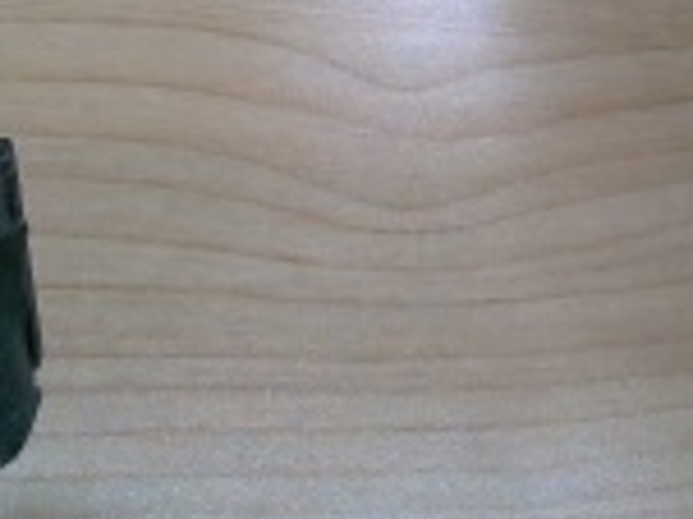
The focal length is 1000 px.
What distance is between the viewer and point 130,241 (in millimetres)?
158

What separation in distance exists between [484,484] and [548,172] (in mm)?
59

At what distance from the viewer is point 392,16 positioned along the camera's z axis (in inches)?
7.51

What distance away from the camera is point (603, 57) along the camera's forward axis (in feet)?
0.633

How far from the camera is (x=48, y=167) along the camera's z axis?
0.162m

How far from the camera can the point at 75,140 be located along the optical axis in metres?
0.165

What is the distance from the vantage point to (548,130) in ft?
0.596

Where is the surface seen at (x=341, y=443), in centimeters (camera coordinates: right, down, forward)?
(0.0, 2.6, 14.8)

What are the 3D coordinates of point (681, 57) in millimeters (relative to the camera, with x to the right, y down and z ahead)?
(69, -41, 197)

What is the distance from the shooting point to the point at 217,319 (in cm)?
15.5

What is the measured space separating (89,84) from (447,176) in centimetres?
6.3

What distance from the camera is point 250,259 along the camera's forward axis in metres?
0.160

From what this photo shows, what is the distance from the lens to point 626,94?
18.9 cm

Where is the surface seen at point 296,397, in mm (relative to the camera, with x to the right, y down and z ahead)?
(-7, 20, 151)

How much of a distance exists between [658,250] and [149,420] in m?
0.090

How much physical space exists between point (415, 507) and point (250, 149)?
0.065 metres

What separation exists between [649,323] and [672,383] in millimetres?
11

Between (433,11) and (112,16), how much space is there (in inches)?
2.41
